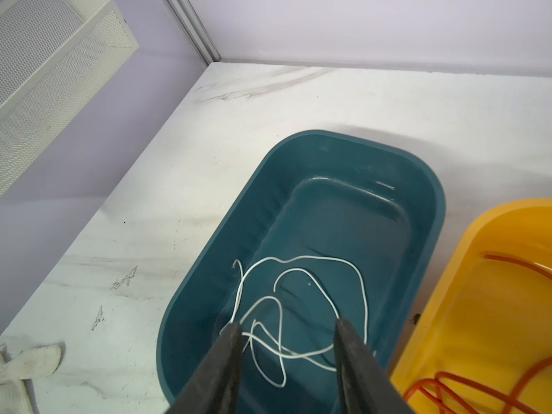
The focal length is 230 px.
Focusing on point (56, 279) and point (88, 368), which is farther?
point (56, 279)

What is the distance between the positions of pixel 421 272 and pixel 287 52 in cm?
42.8

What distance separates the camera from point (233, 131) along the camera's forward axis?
386mm

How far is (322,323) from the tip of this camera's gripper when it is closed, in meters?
0.13

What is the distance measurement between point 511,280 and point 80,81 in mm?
481

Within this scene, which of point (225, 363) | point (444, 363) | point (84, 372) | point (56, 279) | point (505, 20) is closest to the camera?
point (225, 363)

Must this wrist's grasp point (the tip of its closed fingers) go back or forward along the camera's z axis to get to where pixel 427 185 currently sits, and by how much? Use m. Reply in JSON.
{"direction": "forward", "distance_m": 0.075}

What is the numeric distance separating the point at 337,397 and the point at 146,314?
23.9 cm

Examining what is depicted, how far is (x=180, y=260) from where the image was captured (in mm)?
314

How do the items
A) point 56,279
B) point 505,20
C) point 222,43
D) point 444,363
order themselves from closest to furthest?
point 444,363
point 505,20
point 56,279
point 222,43

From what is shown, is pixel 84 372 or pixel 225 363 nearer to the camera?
pixel 225 363

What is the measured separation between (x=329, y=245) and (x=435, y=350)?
113 millimetres

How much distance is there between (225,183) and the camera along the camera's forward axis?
34.2cm

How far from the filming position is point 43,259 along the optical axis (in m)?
0.44

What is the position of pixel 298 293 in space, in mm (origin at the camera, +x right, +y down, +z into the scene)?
(22, 80, 232)

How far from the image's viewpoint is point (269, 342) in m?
0.22

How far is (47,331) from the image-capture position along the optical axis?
1.167 ft

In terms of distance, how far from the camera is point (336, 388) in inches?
7.42

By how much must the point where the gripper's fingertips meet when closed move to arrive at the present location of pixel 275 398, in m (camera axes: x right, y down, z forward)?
(-0.003, 0.106, 0.108)

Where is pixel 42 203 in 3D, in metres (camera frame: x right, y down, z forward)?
(-0.402, -0.006, 0.417)

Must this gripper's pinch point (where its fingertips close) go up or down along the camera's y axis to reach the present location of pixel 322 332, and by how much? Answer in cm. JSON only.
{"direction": "down", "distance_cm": 5.7}

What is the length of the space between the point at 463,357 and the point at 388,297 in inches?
2.30

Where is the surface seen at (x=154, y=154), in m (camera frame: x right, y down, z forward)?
(-0.231, -0.094, 0.449)

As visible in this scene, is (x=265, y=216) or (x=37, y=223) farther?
(x=37, y=223)

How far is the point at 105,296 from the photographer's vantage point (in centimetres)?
34.0

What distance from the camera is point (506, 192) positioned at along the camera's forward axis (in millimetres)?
199

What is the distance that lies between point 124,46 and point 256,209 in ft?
0.93
